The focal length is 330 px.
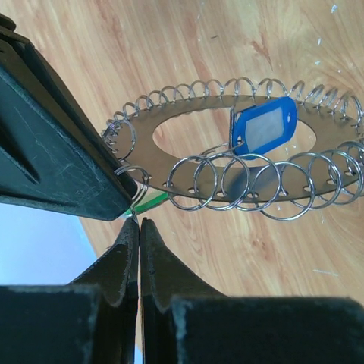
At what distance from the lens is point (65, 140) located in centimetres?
11.4

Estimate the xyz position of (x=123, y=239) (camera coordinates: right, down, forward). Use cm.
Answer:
(-2.0, 2.0, 11.2)

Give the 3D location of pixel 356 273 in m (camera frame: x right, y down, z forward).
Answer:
(0.149, 0.079, 0.297)

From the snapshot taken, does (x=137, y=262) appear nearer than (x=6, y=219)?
Yes

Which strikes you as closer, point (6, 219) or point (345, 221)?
point (345, 221)

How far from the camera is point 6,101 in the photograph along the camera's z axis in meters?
0.11

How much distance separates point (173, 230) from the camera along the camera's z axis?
45.7cm

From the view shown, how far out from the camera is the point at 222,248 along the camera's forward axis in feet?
1.32

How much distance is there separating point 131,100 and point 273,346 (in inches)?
15.68

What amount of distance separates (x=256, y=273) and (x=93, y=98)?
12.47 inches

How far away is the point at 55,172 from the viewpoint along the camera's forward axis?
11.9cm

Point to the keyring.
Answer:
(340, 156)

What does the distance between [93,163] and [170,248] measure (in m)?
0.38

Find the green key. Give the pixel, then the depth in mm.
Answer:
(153, 200), 139 mm

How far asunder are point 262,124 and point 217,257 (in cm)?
28.1

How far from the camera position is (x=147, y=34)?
34.3 cm

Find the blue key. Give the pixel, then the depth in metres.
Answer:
(265, 125), 0.162 metres

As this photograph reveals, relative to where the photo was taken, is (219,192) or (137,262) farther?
(219,192)

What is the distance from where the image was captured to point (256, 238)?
0.36 meters

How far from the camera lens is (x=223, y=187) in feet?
0.46
